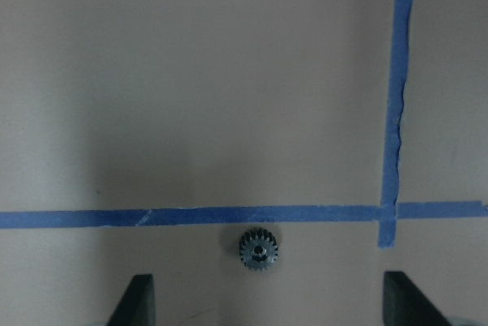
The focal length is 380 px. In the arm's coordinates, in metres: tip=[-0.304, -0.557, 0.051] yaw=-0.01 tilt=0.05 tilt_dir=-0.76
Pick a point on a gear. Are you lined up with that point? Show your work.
Gear: at (259, 246)
Going straight down, the gripper lands at: (257, 239)
Gap right in the picture ≈ 0.002 m
Gap up in the picture ≈ -0.006 m
Picture right, in the arm's axes = (cos(yaw), sin(yaw)) = (cos(-0.01), sin(-0.01)) = (1.000, -0.010)
Picture up, in the arm's axes = (-sin(yaw), cos(yaw)) = (0.010, 1.000)
Move = gap right × picture right + gap up × picture up = 0.002 × (1.000, -0.010) + (-0.006) × (0.010, 1.000) = (0.002, -0.006) m
Target = tip + move = (-0.304, -0.557) + (0.002, -0.006) = (-0.302, -0.563) m
Distance to move = √(0.002² + (-0.006)²) = 0.006 m
Lined up (within 0.02 m)? 0.006 < 0.02, so yes
